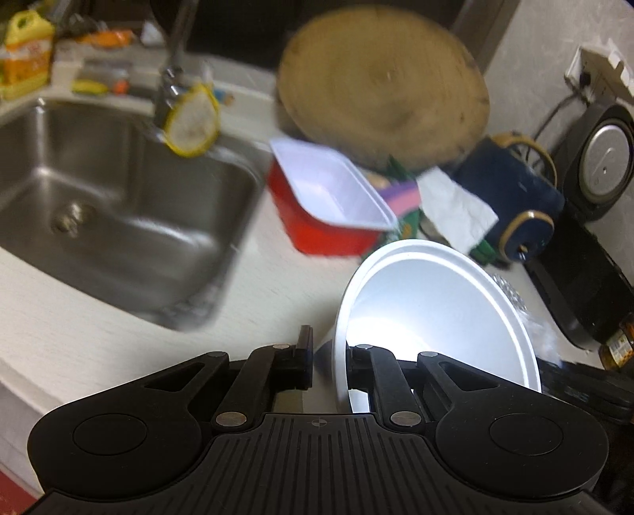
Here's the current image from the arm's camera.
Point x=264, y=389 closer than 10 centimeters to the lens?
Yes
